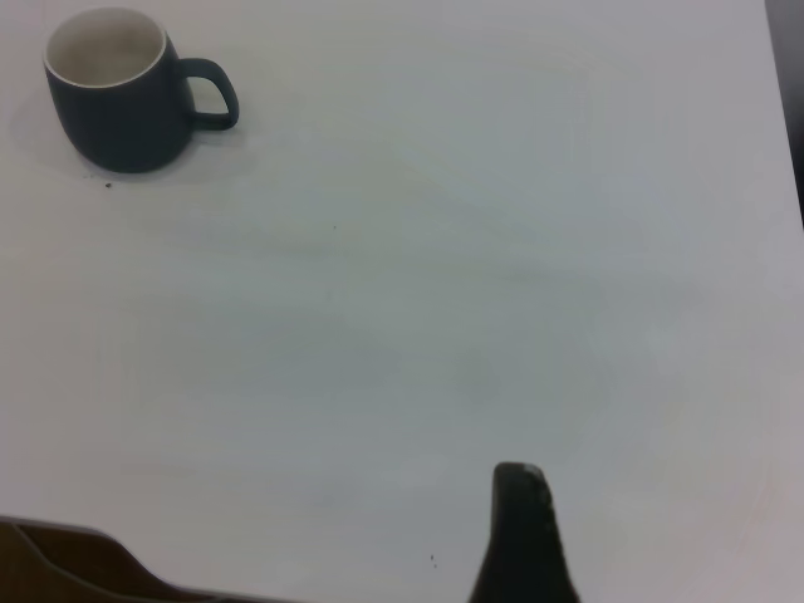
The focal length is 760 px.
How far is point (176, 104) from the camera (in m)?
0.54
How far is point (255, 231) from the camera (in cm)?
55.6
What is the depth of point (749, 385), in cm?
51.0
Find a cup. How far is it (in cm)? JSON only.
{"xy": [123, 89], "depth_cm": 50.0}
